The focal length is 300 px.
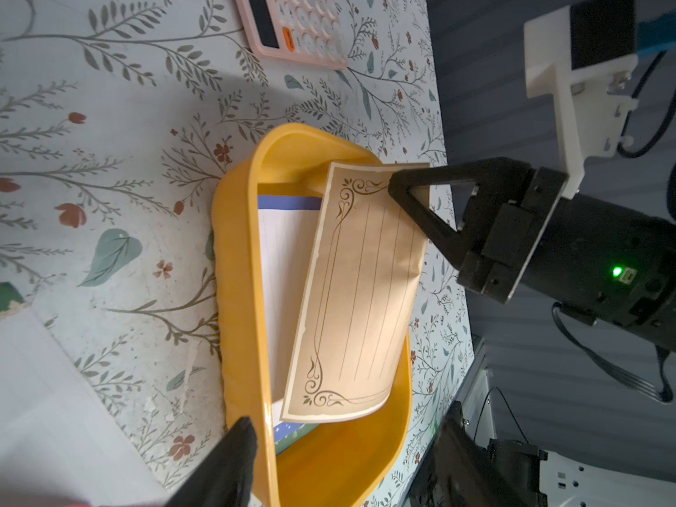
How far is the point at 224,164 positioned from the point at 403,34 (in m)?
0.385

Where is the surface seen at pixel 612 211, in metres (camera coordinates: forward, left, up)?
(0.155, -0.142, 0.020)

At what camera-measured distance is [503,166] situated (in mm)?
170

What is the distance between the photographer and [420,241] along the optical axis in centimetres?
22.1

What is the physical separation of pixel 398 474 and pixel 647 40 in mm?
427

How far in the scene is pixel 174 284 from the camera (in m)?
0.188

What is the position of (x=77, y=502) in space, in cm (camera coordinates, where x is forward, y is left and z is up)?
(14.3, 12.2, -10.9)

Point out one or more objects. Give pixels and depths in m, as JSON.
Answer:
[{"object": "tan sheet", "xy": [362, 288], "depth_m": 0.217}]

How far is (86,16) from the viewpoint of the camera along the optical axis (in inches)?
6.43

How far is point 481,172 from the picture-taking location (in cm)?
17.7

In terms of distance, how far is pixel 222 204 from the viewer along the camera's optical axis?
181 millimetres

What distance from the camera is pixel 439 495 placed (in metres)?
0.409

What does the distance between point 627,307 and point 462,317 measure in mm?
464

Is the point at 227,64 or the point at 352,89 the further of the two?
the point at 352,89

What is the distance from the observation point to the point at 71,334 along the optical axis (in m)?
0.150

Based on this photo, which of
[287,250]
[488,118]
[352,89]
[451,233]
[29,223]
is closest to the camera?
[29,223]

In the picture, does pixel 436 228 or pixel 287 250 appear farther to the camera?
pixel 287 250

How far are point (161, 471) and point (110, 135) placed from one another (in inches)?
7.04
